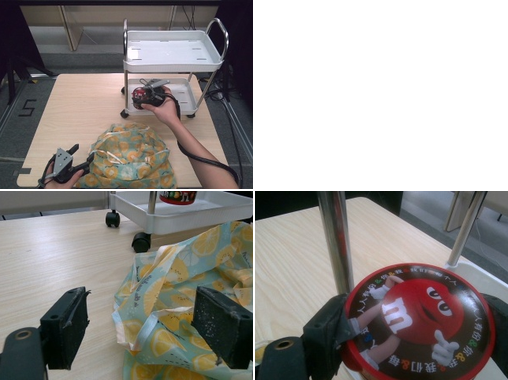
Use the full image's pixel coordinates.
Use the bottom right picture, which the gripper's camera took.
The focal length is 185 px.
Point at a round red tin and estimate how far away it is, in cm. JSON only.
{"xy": [420, 326], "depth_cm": 7.5}
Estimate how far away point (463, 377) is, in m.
0.065
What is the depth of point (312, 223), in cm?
42.2
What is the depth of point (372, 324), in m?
0.075
